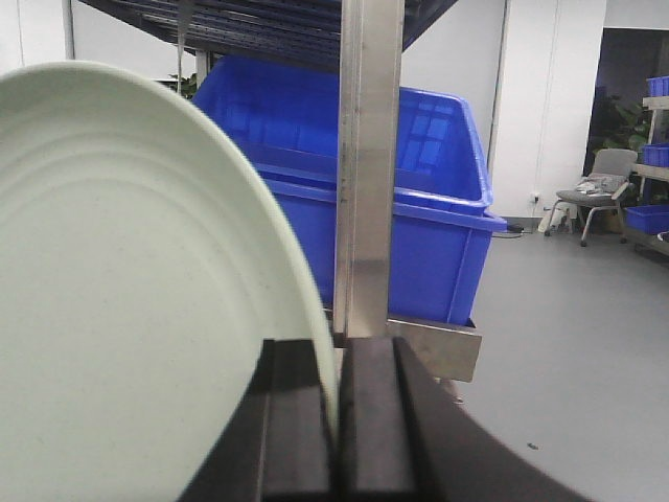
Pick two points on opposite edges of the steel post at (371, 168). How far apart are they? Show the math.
True size ≈ 6.8 cm
Edge pixels: (338, 167), (394, 169)
Size in pixels = √((394 − 338)² + (169 − 167)²) = 56 px
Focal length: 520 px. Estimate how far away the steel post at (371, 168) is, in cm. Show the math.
Depth = focal length × true size ÷ size in pixels = 520 × 6.8 ÷ 56 = 63.1 cm
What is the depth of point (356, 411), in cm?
8.8
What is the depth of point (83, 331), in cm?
16.2
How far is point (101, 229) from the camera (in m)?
0.16
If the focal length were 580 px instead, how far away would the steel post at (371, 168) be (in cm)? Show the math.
Depth = focal length × true size ÷ size in pixels = 580 × 6.8 ÷ 56 = 70.4 cm
